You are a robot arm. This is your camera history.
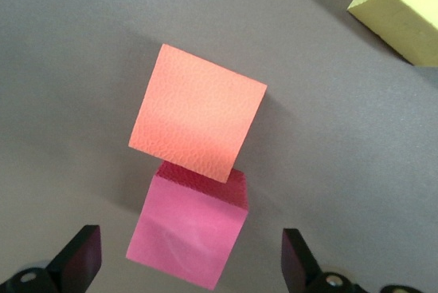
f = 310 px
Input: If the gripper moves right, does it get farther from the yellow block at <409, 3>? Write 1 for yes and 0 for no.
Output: 0
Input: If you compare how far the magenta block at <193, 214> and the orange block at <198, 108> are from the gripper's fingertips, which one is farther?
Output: orange block
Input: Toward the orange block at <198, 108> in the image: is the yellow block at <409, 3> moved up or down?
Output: down
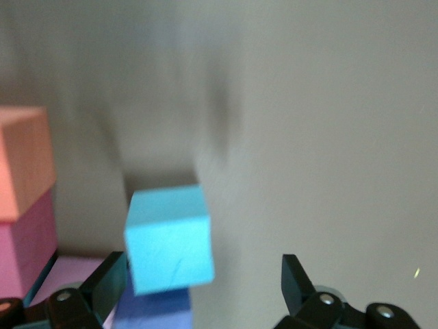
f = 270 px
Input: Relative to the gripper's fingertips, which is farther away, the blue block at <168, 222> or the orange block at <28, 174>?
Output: orange block
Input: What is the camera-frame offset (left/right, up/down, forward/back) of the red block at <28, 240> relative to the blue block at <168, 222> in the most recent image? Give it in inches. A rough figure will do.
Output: 4 to the left, 1 down and 1 forward
